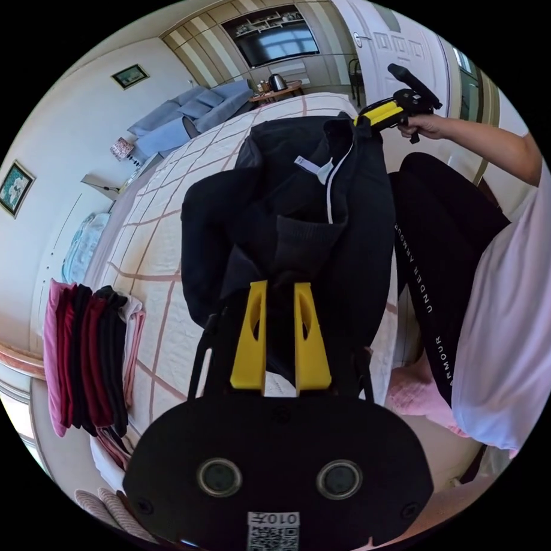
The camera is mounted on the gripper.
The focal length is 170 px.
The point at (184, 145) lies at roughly seventy-five centimetres from the camera.
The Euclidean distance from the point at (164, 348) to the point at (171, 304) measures eight centimetres.
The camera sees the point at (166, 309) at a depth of twenty-seven centimetres.
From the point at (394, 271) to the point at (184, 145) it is one hundred nineteen centimetres.
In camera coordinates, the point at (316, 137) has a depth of thirty centimetres.
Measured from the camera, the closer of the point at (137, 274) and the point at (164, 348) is the point at (164, 348).
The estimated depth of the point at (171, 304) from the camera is twenty-seven centimetres.
